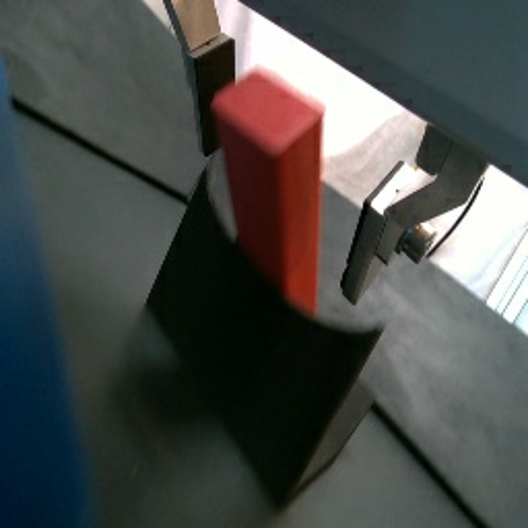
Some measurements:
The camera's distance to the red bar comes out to 0.115 meters.
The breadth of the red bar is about 0.038 meters.
